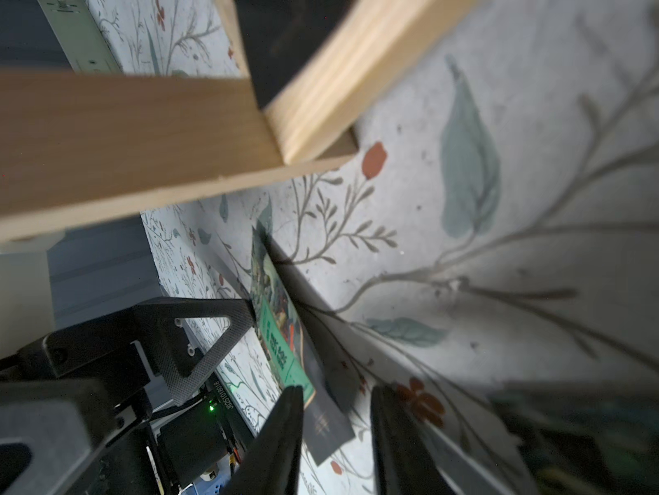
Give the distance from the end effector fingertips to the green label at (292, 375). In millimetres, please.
39

